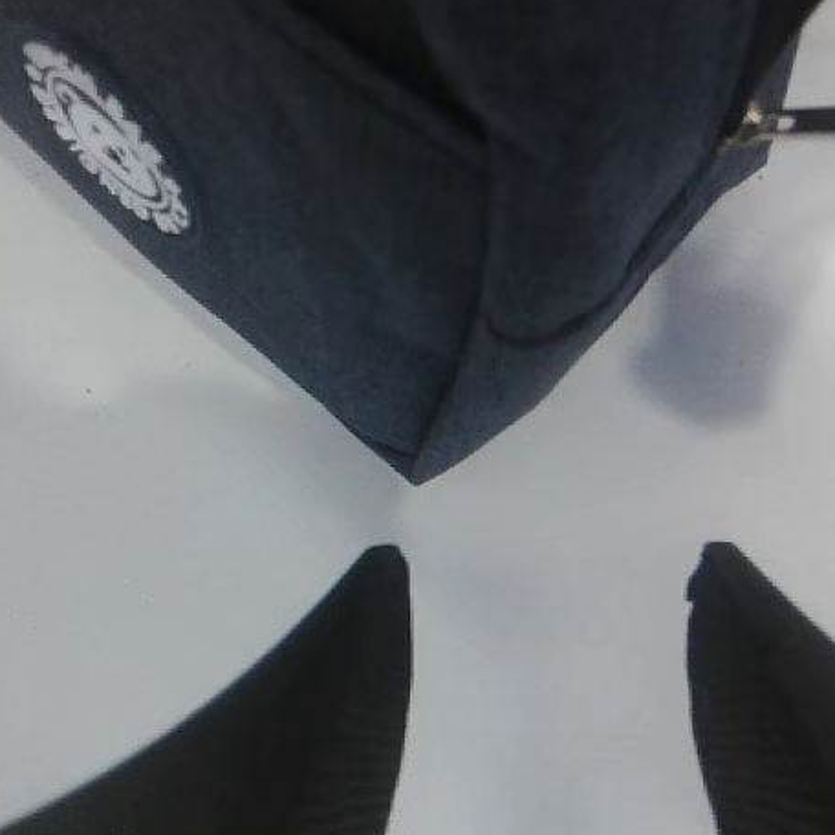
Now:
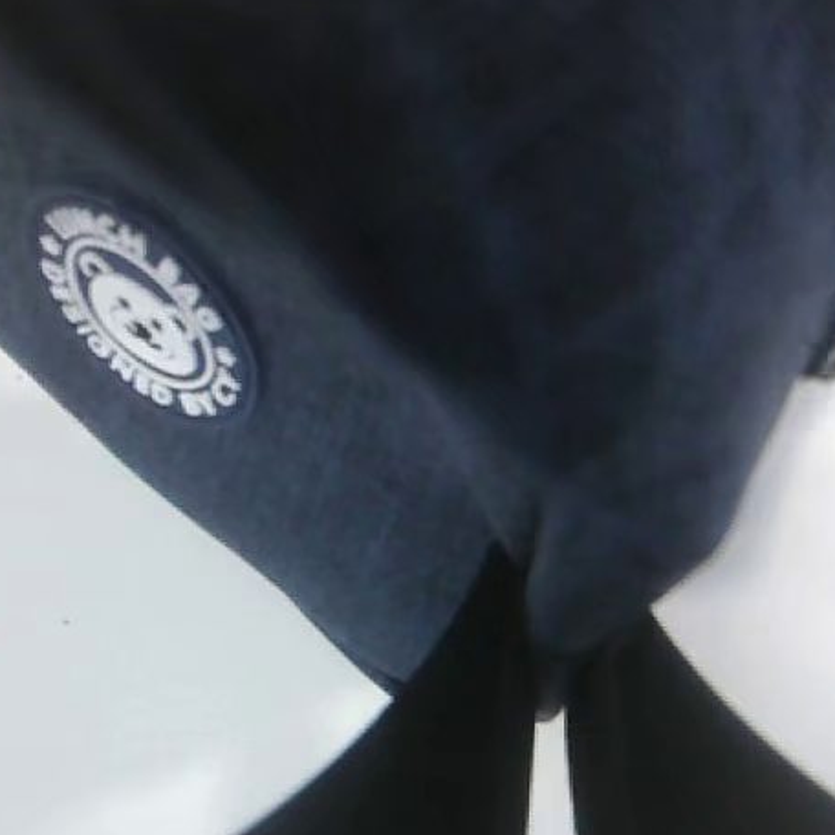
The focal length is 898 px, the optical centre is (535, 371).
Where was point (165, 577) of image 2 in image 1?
[147, 393]
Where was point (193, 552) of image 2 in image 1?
[172, 371]
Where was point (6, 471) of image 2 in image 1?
out of view
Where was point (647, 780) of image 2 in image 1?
on the gripper
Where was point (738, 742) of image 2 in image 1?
on the gripper
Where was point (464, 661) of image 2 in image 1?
on the gripper
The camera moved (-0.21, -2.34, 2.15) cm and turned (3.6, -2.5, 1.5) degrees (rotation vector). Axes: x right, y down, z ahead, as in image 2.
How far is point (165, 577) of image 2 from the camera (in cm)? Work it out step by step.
Same point in image 1: (147, 393)
Lens distortion: small
Without the rotation = (147, 393) rotated by (-3.6, 2.5, -1.5) degrees = (193, 458)
Disparity in y = 458 - 577 = -119 px
Pixels from centre = 458 - 371 = 87 px
Depth = (focal length * move down - pixels from centre * move ahead) / disparity = (898 * (-2.34) - 87 * 2.15) / (-119) = (-2101.32 - 187.05) / (-119) = -2288.37 / (-119) = 19.2 cm
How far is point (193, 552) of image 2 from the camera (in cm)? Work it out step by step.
Same point in image 1: (172, 371)
Lens distortion: small
Without the rotation = (172, 371) rotated by (-3.6, 2.5, -1.5) degrees = (217, 436)
Disparity in y = 436 - 552 = -116 px
Pixels from centre = 436 - 371 = 65 px
Depth = (focal length * move down - pixels from centre * move ahead) / disparity = (898 * (-2.34) - 65 * 2.15) / (-116) = (-2101.32 - 139.75) / (-116) = -2241.07 / (-116) = 19.3 cm
